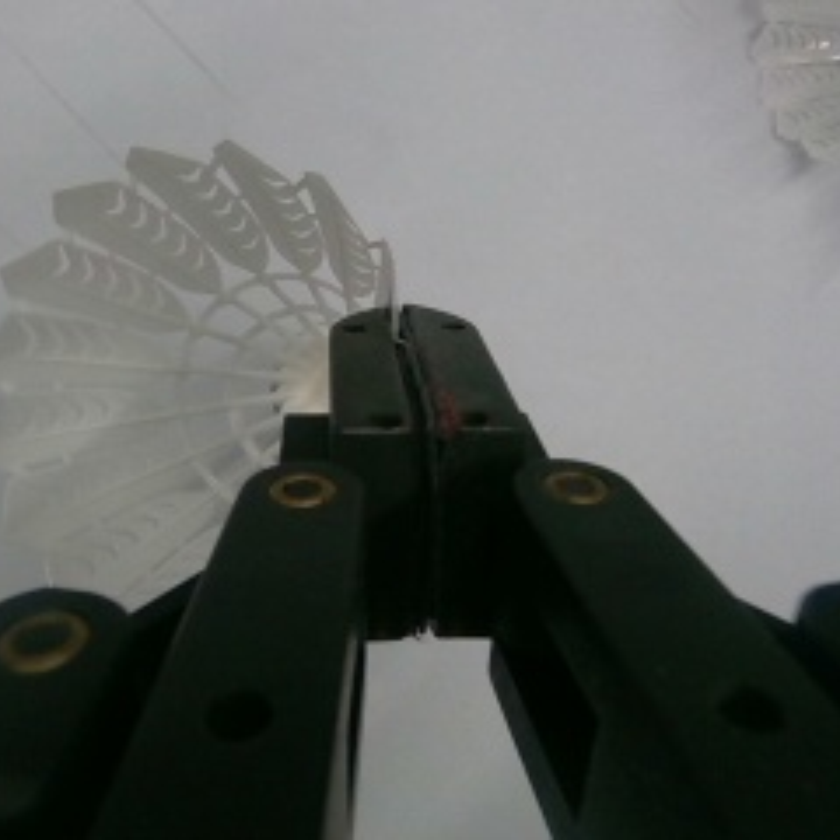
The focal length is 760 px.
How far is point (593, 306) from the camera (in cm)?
19.3
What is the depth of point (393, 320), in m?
0.14
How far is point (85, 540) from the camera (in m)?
0.16
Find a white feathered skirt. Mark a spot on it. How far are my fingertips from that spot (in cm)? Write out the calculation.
Where the fingertips would meet: pixel (391, 388), depth ≈ 10.8 cm
White feathered skirt: pixel (159, 351), depth ≈ 16.9 cm
Forward = object depth - fingertip depth = 16.9 - 10.8 = 6.1 cm
Right of the fingertips ≈ -4.9 cm
Down from the fingertips ≈ -1.1 cm
Total distance = √(forward² + right² + down²) = √(6.1² + (-4.9)² + (-1.1)²) = 7.9 cm
